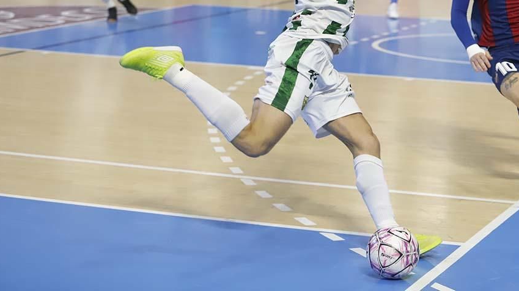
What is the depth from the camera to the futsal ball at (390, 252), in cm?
450.4
